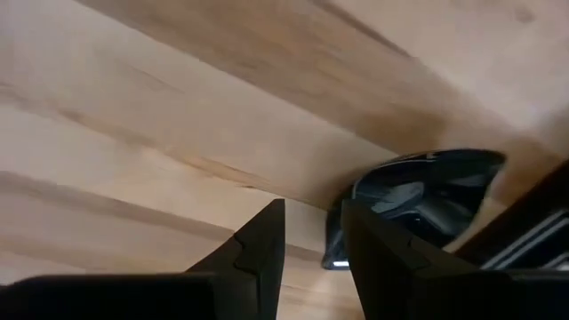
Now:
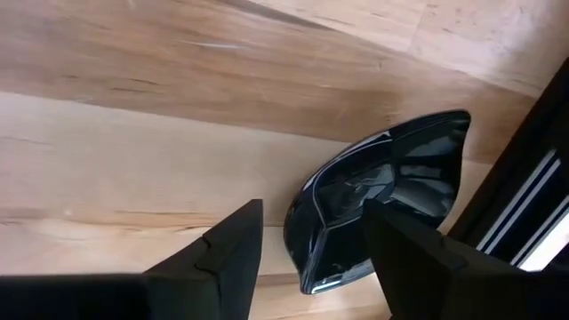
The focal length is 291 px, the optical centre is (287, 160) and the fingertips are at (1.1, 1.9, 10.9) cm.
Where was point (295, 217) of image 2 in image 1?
[338, 205]
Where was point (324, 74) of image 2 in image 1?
[398, 93]
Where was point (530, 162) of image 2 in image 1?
[542, 212]
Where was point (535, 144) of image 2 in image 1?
[551, 200]
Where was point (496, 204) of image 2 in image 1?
[503, 239]
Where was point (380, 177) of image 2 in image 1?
[412, 188]
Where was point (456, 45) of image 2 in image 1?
[511, 98]
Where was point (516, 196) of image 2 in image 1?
[521, 238]
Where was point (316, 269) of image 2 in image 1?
[336, 248]
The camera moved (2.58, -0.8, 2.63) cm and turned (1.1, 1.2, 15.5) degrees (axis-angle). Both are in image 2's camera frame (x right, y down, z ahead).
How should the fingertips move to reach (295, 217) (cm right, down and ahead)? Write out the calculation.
In image 1: (338, 205)
Lens distortion: small
Corrected for the turn = (338, 205) rotated by (-1.1, -1.2, -15.5) degrees = (343, 196)
Shift in x = 343 - 295 = 48 px
Pixels from centre = 343 - 287 = 56 px
Depth = (focal length * move right - pixels from centre * move ahead) / shift = (291 * 2.58 - 56 * 2.63) / 48 = (750.78 - 147.28) / 48 = 603.5 / 48 = 12.6 cm
Right of the camera = (x - centre x) * depth / focal length = (295 - 287) * 12.6 / 291 = 0.3 cm
Down from the camera = (y - centre y) * depth / focal length = (217 - 160) * 12.6 / 291 = 2.5 cm
From the fingertips = (right, down, depth) - fingertips = (0.3, 2.5, 12.6) - (1.1, 1.9, 10.9) = (-0.8, 0.6, 1.7) cm
Between the fingers? maybe
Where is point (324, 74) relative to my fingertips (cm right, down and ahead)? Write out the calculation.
In image 1: (398, 93)
Lens distortion: small
Corrected for the turn = (398, 93) rotated by (-1.1, -1.2, -15.5) degrees = (370, 73)
Shift in x = 370 - 324 = 46 px
Pixels from centre = 370 - 287 = 83 px
Depth = (focal length * move right - pixels from centre * move ahead) / shift = (291 * 2.58 - 83 * 2.63) / 46 = (750.78 - 218.29) / 46 = 532.49 / 46 = 11.6 cm
Right of the camera = (x - centre x) * depth / focal length = (324 - 287) * 11.6 / 291 = 1.5 cm
Down from the camera = (y - centre y) * depth / focal length = (74 - 160) * 11.6 / 291 = -3.4 cm
From the fingertips = (right, down, depth) - fingertips = (1.5, -3.4, 11.6) - (1.1, 1.9, 10.9) = (0.4, -5.3, 0.7) cm
Between the fingers? no
